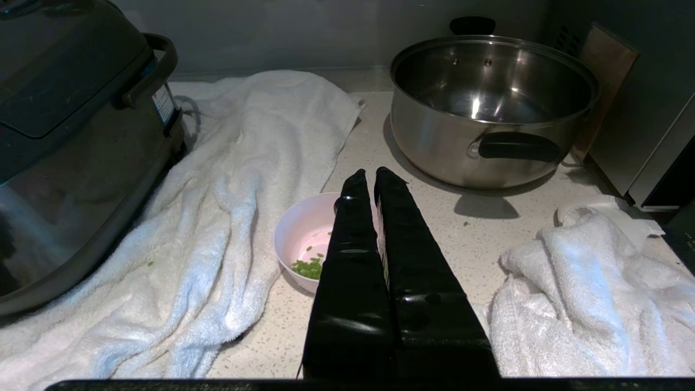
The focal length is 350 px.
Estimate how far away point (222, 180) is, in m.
0.416
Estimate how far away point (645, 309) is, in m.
0.267
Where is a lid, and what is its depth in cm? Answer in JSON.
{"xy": [71, 41], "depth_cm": 30.5}
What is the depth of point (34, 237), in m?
0.276
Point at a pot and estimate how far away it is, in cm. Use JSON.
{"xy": [496, 95], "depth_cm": 48.4}
